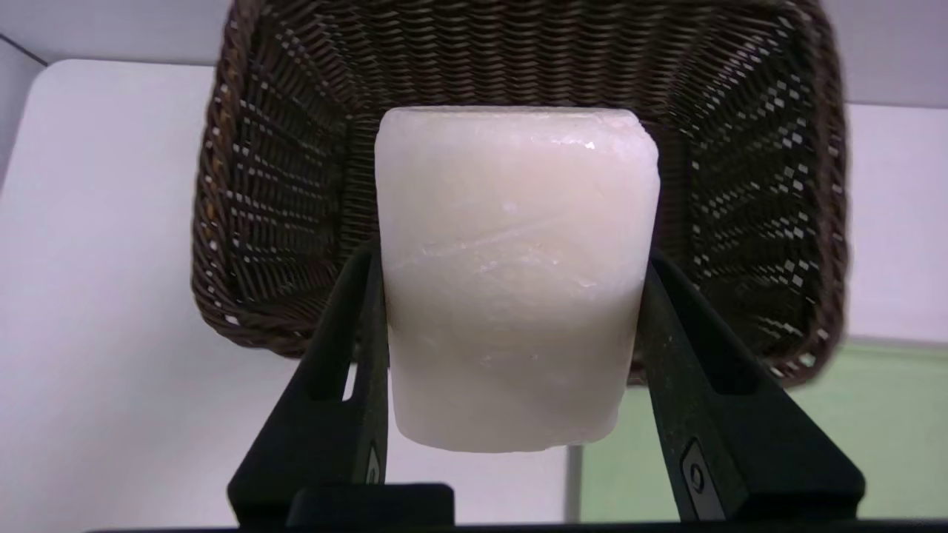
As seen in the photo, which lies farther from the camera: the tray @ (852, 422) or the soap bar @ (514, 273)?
the tray
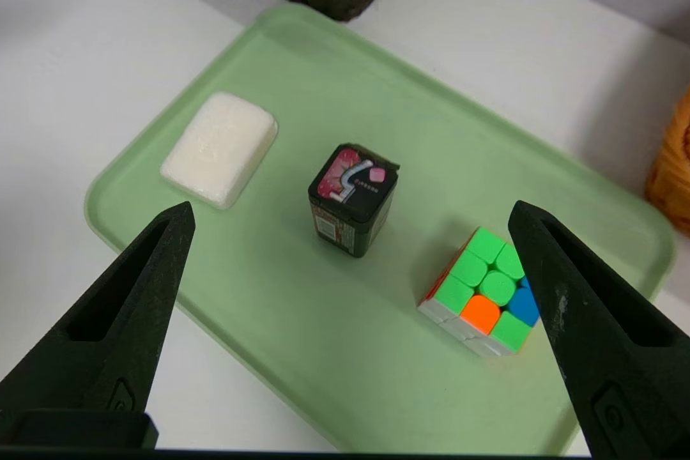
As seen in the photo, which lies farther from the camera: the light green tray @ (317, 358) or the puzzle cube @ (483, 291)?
the light green tray
